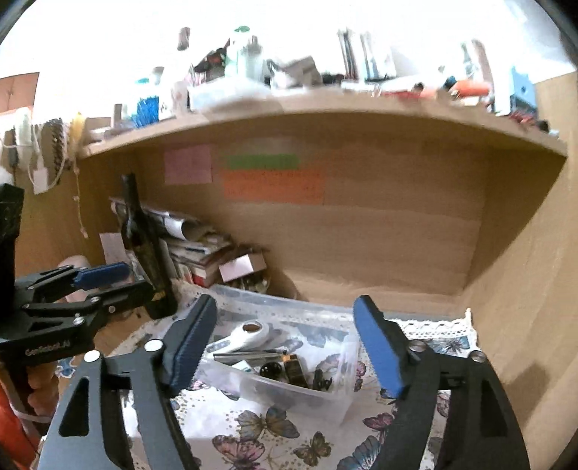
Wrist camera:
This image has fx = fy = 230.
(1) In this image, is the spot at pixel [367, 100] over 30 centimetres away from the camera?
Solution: Nope.
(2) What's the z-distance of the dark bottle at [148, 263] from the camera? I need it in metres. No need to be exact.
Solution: ~0.36 metres.
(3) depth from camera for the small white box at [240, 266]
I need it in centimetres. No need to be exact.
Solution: ~43 centimetres.
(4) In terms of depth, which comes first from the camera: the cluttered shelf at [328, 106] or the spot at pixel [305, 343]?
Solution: The cluttered shelf at [328, 106].
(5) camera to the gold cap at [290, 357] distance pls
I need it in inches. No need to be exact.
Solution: ~12 inches.
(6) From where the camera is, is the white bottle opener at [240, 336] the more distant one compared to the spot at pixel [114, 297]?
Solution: Yep.
